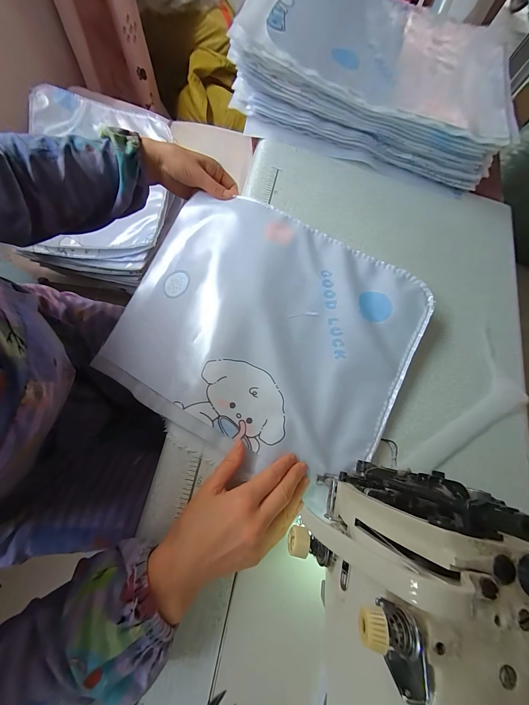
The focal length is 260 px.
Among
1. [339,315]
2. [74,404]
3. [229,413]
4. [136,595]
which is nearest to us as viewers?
[136,595]

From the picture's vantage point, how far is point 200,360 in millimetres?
342

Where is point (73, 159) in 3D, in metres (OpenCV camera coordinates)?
(-0.259, -0.263, 0.357)

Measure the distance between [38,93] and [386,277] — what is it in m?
0.931

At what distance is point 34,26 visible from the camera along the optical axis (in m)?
0.791

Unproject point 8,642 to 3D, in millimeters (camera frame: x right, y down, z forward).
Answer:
(-217, 246, 222)

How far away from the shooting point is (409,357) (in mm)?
372

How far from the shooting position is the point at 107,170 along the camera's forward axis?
1.241 ft

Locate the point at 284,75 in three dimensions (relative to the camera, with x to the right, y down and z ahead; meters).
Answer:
(0.031, -0.435, 0.412)

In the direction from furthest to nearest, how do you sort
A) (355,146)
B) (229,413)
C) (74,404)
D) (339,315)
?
1. (355,146)
2. (74,404)
3. (339,315)
4. (229,413)

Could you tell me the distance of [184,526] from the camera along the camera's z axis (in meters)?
0.262

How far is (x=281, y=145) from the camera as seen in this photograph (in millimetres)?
482

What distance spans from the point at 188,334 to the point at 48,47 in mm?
1200

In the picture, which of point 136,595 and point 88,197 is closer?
point 136,595

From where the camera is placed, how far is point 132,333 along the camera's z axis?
39.8 cm

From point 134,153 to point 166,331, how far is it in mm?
260

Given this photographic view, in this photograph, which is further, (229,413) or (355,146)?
(355,146)

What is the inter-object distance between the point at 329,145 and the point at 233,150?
81.9 cm

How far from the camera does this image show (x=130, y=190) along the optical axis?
397 millimetres

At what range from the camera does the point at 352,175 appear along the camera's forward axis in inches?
18.94

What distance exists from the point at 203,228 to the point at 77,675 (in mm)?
494

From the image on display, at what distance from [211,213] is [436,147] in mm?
404

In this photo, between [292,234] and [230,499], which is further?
[292,234]
